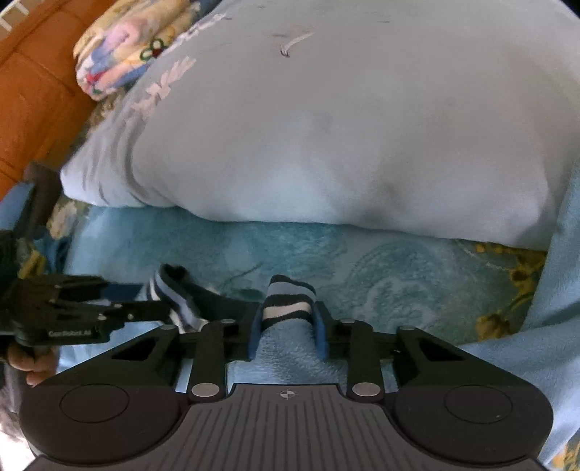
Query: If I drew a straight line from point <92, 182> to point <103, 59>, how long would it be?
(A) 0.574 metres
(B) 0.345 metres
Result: A
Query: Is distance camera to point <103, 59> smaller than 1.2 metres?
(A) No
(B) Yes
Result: B
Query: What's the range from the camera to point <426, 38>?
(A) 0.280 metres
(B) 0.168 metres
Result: B
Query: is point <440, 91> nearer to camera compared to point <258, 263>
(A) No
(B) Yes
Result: B
